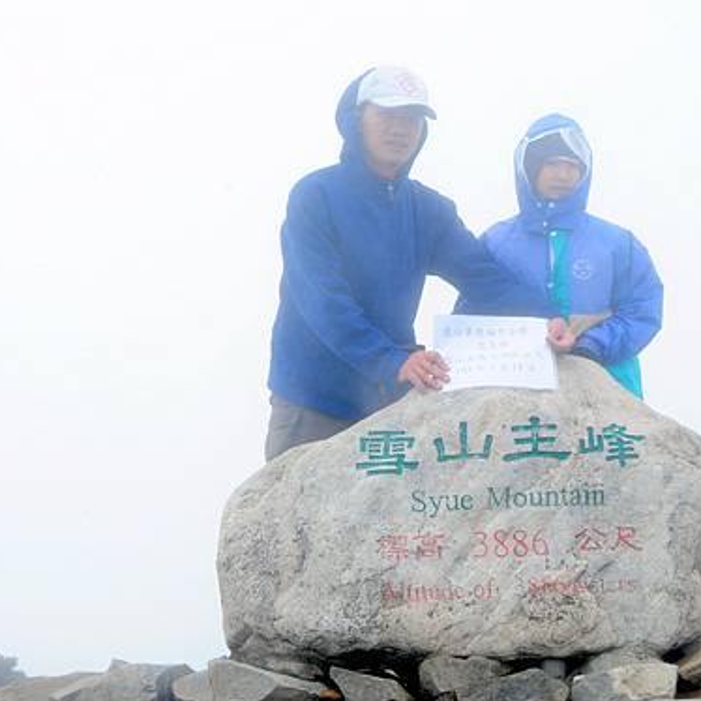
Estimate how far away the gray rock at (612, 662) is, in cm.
541.6
